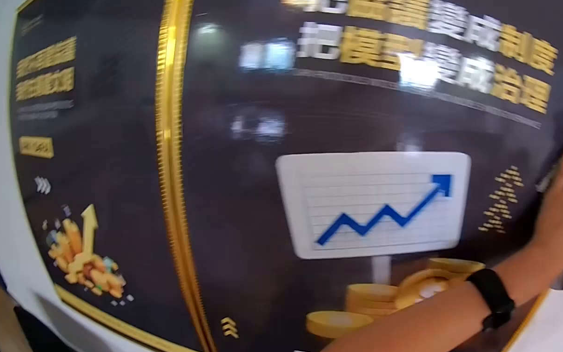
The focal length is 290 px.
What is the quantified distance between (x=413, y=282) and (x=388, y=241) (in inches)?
2.63

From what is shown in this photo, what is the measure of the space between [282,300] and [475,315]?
0.845 m

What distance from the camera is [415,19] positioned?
19.6 cm

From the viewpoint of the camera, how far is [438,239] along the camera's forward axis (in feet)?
0.837

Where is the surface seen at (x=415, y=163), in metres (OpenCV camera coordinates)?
(0.120, -0.012, 0.241)

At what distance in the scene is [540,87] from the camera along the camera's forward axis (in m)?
0.177

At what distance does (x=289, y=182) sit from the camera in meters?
0.274

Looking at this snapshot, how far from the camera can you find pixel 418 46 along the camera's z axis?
0.203 meters

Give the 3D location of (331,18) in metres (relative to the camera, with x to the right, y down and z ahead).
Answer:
(0.035, -0.133, 0.215)

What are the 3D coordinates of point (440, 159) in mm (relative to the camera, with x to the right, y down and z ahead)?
(143, -17, 233)

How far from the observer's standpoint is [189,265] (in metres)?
0.344

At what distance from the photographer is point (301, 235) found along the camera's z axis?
0.290 metres

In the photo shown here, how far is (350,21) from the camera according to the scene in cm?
21.1

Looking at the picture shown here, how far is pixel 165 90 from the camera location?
0.274 metres
